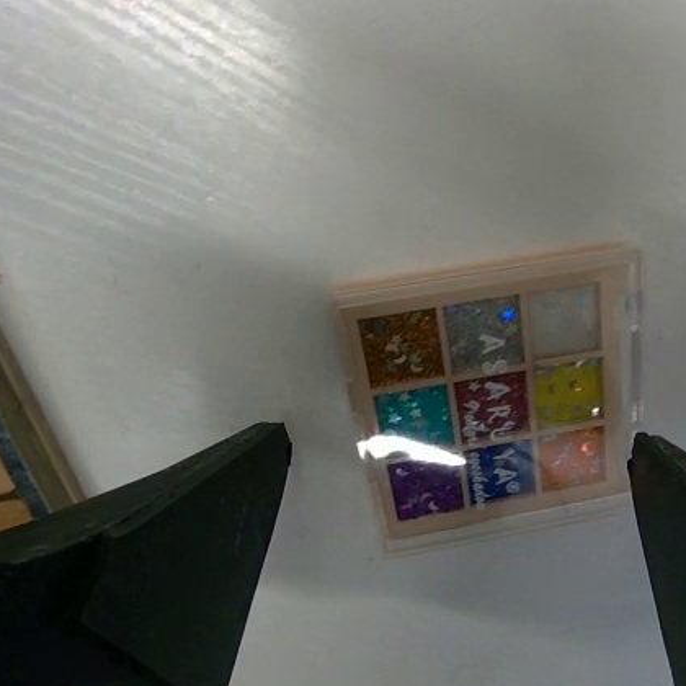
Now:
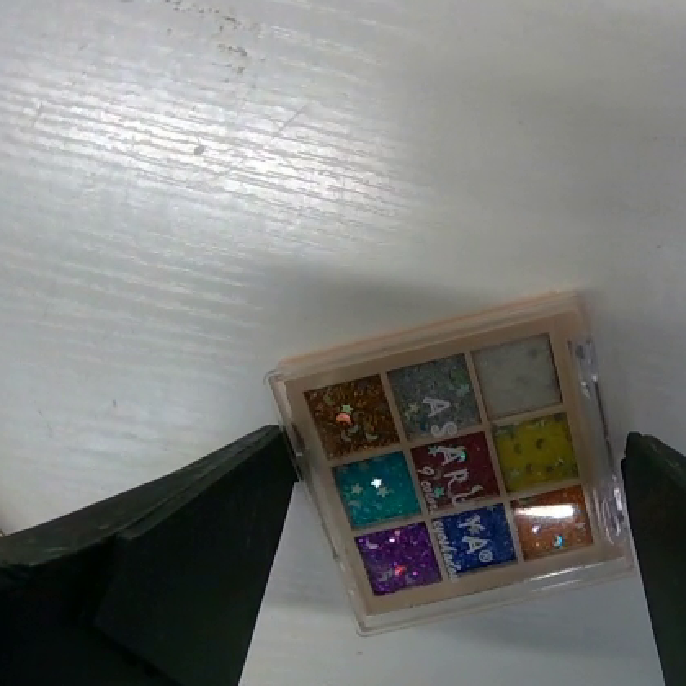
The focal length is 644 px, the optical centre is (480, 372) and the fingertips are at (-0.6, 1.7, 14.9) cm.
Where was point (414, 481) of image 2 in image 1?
[452, 413]
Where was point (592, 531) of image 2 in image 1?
[605, 469]
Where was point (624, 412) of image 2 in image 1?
[650, 367]
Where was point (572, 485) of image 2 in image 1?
[595, 426]
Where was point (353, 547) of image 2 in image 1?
[384, 475]
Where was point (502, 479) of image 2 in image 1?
[534, 416]
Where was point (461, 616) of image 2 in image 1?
[479, 541]
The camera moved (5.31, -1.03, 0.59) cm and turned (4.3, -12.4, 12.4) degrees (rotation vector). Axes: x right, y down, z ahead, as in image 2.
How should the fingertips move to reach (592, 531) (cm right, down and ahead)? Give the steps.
In image 1: (605, 469)
Lens distortion: small
Corrected for the turn = (605, 469) rotated by (-4.3, 12.4, -12.4) degrees = (786, 480)
Shift in x = 786 - 592 = 194 px
Pixels from centre = 786 - 480 = 306 px
Depth = (focal length * move right - pixels from centre * move ahead) / shift = (644 * 5.31 - 306 * 0.59) / 194 = (3419.64 - 180.54) / 194 = 3239.1 / 194 = 16.7 cm
Right of the camera = (x - centre x) * depth / focal length = (592 - 480) * 16.7 / 644 = 2.9 cm
Down from the camera = (y - centre y) * depth / focal length = (531 - 372) * 16.7 / 644 = 4.1 cm
From the fingertips = (right, down, depth) - fingertips = (2.9, 4.1, 16.7) - (-0.6, 1.7, 14.9) = (3.5, 2.4, 1.8) cm
Would closing now pinch that exact spot? no
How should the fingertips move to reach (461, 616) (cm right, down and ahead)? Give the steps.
In image 1: (479, 541)
Lens distortion: small
Corrected for the turn = (479, 541) rotated by (-4.3, 12.4, -12.4) degrees = (665, 580)
Shift in x = 665 - 461 = 204 px
Pixels from centre = 665 - 480 = 185 px
Depth = (focal length * move right - pixels from centre * move ahead) / shift = (644 * 5.31 - 185 * 0.59) / 204 = (3419.64 - 109.15) / 204 = 3310.49 / 204 = 16.2 cm
Right of the camera = (x - centre x) * depth / focal length = (461 - 480) * 16.2 / 644 = -0.5 cm
Down from the camera = (y - centre y) * depth / focal length = (616 - 372) * 16.2 / 644 = 6.1 cm
From the fingertips = (right, down, depth) - fingertips = (-0.5, 6.1, 16.2) - (-0.6, 1.7, 14.9) = (0.1, 4.4, 1.3) cm
Would closing now pinch that exact spot? no
